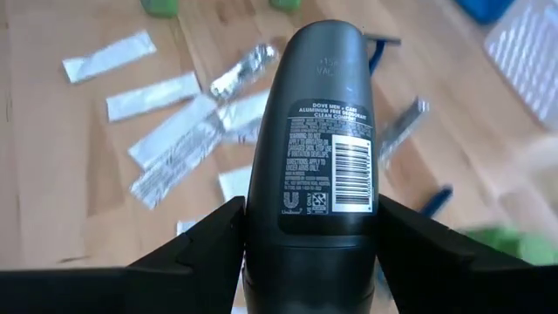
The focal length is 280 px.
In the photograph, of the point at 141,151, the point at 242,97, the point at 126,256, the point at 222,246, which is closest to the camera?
the point at 222,246

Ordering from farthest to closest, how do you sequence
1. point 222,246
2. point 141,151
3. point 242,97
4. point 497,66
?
point 497,66 > point 242,97 > point 141,151 > point 222,246

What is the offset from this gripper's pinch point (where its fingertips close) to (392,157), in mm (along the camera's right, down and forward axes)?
(92, -19, 163)

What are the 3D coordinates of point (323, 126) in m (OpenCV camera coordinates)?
(0.011, -0.009, 0.085)

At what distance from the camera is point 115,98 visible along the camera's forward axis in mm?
281

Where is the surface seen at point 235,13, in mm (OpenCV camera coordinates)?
(-59, -170, 333)

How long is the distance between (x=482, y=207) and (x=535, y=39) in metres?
0.168

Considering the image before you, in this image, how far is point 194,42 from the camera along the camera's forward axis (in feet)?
1.028

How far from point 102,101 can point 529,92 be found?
434mm

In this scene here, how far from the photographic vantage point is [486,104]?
0.989 feet

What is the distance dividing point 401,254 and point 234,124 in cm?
21.7

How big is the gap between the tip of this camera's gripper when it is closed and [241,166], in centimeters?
16.0

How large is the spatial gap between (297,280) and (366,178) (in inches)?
1.41

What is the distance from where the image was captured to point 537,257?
0.491 feet

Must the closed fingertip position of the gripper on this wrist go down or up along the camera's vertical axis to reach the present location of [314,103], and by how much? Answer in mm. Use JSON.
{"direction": "up", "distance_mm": 35}

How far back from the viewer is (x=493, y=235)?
0.171 metres

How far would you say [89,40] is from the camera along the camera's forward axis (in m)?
0.307

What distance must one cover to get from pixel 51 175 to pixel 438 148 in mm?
361

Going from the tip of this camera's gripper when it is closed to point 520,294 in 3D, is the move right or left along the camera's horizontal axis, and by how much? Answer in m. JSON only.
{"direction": "right", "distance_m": 0.028}

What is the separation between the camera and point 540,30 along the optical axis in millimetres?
261

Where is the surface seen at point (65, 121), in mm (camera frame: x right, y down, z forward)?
(-211, -34, 269)

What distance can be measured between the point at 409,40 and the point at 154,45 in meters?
0.289

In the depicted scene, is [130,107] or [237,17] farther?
[237,17]

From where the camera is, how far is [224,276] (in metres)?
0.077

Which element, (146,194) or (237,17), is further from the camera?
(237,17)

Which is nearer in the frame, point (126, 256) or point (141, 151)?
point (126, 256)

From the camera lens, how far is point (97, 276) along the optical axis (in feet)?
0.113
